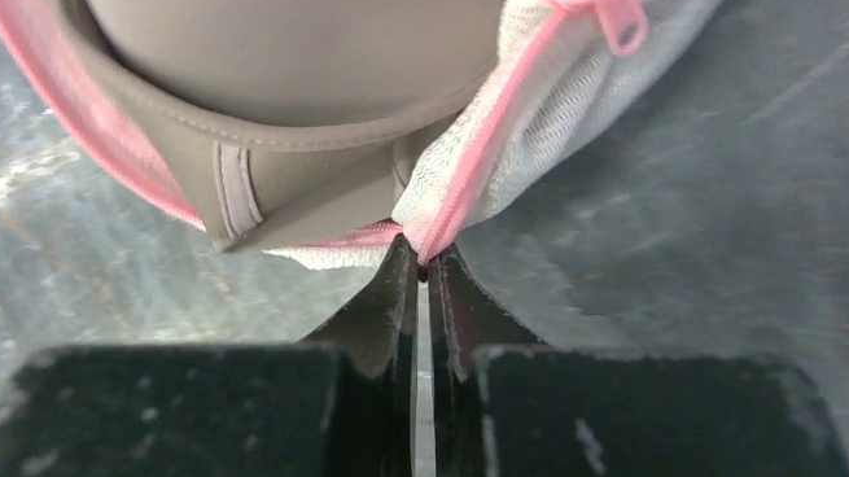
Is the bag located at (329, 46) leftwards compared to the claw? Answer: yes
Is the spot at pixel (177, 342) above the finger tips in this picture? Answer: no
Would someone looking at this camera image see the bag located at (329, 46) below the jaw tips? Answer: no
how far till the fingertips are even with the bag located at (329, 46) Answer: about 11 millimeters
